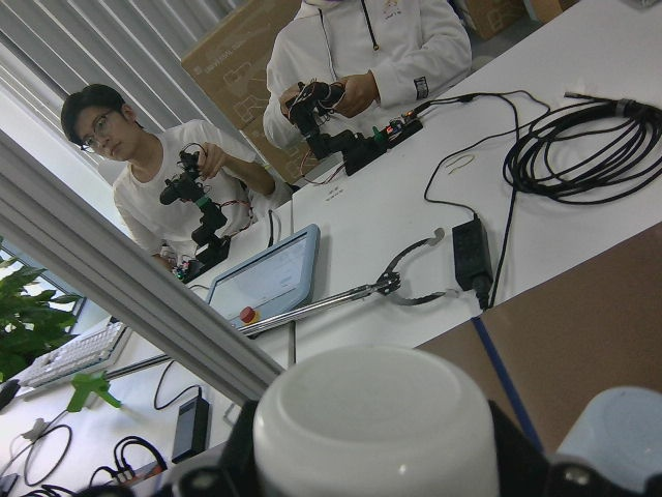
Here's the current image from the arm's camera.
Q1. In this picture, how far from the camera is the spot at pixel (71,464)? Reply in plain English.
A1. I'd say 95.1 cm.

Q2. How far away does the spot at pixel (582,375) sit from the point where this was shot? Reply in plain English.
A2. Around 42.7 cm.

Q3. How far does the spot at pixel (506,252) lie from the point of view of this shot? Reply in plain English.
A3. Looks like 67.5 cm.

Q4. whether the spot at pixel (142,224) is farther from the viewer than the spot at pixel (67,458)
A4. yes

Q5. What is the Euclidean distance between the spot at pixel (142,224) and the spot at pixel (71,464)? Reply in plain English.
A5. 82.9 cm

